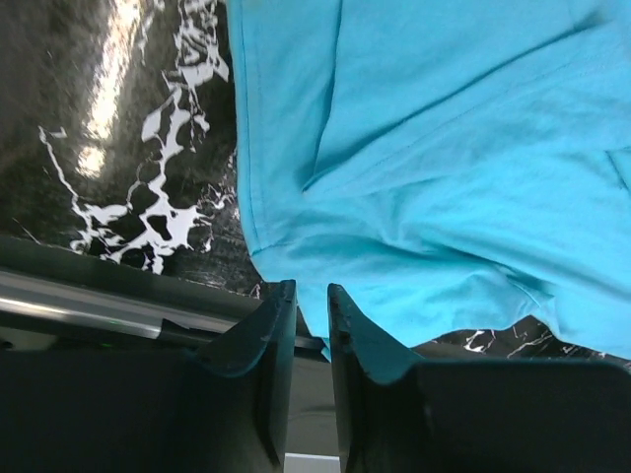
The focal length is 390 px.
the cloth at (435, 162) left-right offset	right: 6.7 centimetres
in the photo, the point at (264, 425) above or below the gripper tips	below
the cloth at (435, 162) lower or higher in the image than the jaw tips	higher
